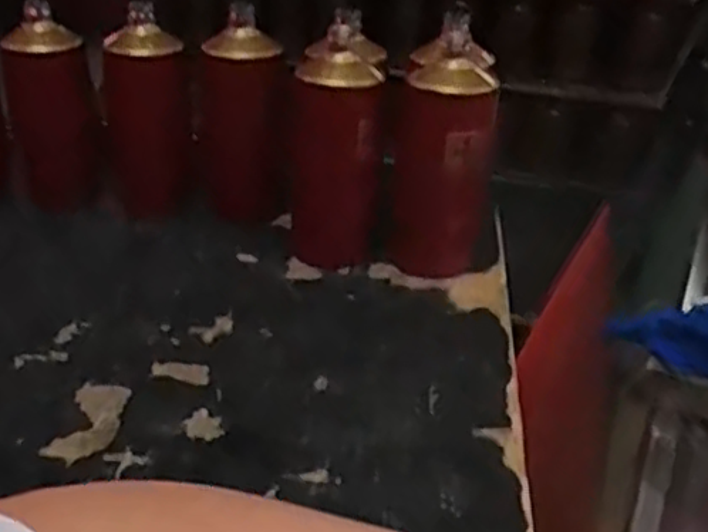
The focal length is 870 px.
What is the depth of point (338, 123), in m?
0.76
